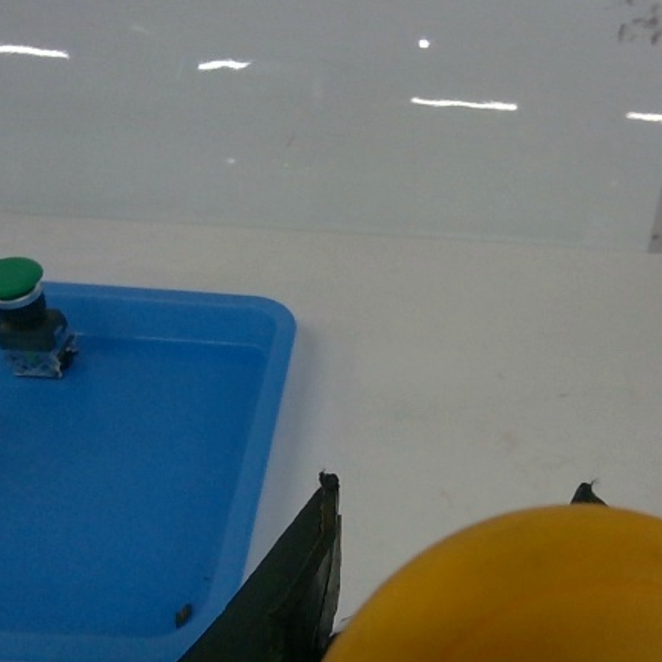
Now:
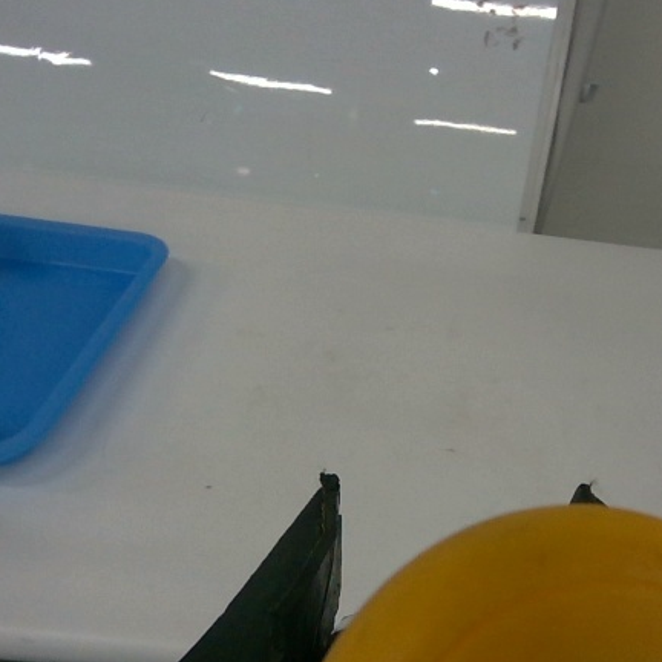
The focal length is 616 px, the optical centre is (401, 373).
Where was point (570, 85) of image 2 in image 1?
out of view
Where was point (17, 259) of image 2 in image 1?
[111, 336]
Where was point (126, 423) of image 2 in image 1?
hidden
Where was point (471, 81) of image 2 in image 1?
[602, 83]
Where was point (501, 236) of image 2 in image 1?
[638, 259]
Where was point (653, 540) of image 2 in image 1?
on the gripper
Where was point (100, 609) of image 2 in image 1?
out of view
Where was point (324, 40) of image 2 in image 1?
[433, 43]
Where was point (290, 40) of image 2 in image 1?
[394, 45]
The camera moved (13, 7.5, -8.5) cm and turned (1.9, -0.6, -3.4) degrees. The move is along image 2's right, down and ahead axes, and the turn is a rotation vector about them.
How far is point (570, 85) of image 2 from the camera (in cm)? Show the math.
In image 1: out of view, so can't triangulate
Depth by eye ~ 63.8 cm
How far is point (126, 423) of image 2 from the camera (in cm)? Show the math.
In image 1: hidden, so can't triangulate
Depth by eye ~ 41.1 cm
